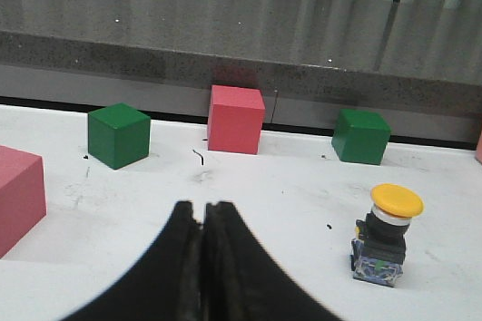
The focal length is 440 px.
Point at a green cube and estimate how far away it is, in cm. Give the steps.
Location: (119, 130)
Opposite edges: (119, 103), (119, 168)
Apparent size = 168 − 103 = 65 px
True size ≈ 7.2 cm
Distance = focal length × true size / apparent size = 440 × 7.2 / 65 = 48.7 cm
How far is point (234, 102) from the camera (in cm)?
50.5
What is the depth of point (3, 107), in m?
0.56
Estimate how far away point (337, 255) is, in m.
0.39
